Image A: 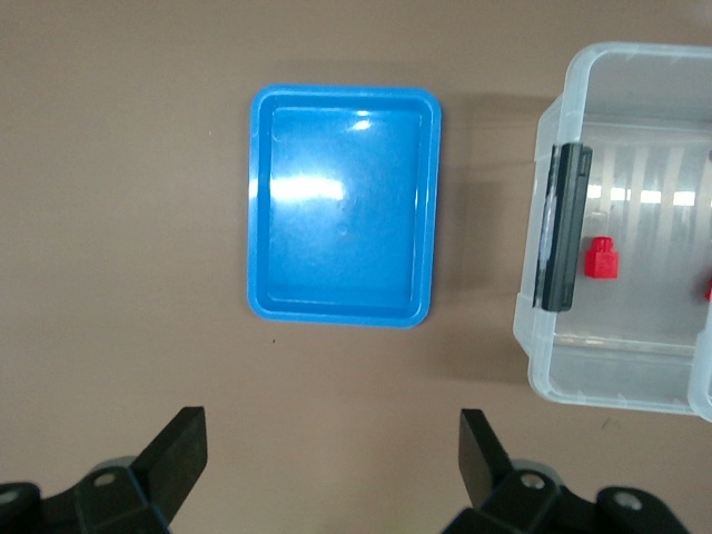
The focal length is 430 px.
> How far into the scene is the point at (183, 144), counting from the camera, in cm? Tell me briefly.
Estimated at 63.5 cm.
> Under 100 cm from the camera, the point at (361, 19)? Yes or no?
Yes
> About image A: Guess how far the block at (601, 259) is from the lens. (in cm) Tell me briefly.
The camera is 58.3 cm from the block at (601, 259).
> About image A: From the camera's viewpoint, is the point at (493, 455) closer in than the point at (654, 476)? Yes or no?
Yes
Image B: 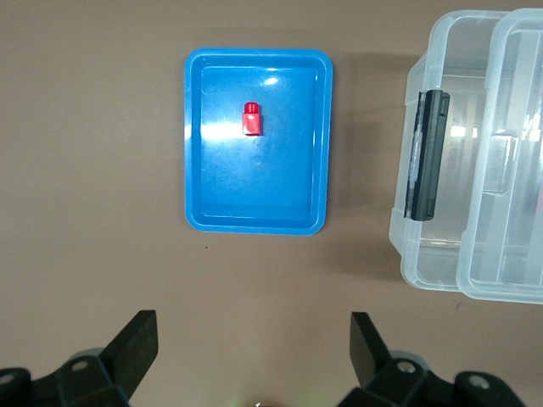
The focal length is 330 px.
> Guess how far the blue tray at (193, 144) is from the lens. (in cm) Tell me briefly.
About 61.0 cm from the camera.
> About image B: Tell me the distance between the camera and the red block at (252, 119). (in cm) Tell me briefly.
The camera is 58.4 cm from the red block at (252, 119).
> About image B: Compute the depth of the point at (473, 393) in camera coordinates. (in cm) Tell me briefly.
Its depth is about 9.1 cm.
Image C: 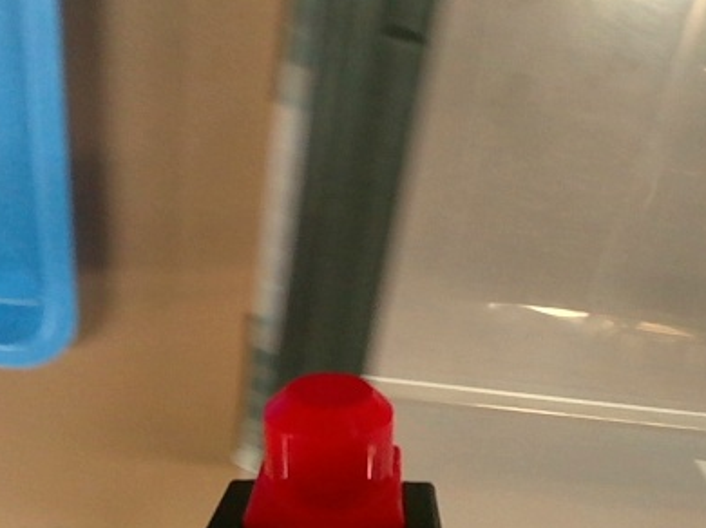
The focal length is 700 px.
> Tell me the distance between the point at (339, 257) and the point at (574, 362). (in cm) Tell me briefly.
Somewhere around 26.3 cm.
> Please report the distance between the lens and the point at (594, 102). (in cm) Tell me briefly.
Maybe 34.9 cm.
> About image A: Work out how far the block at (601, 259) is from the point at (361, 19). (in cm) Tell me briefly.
My estimate is 47.1 cm.
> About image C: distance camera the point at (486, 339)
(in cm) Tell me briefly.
The point at (486, 339) sits about 40.6 cm away.
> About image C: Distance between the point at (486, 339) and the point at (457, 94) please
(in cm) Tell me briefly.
approx 14.3 cm
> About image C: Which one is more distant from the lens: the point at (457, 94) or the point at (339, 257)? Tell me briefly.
I think the point at (457, 94).
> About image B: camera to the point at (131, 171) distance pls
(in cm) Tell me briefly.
It's about 64.4 cm away.
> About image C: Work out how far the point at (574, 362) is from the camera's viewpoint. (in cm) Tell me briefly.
41.5 cm.
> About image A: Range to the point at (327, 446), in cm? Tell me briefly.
Maybe 67.9 cm.
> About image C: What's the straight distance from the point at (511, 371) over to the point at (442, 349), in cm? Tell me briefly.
It's about 4.5 cm.
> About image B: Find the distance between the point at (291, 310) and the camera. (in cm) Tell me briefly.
Maybe 67.5 cm.
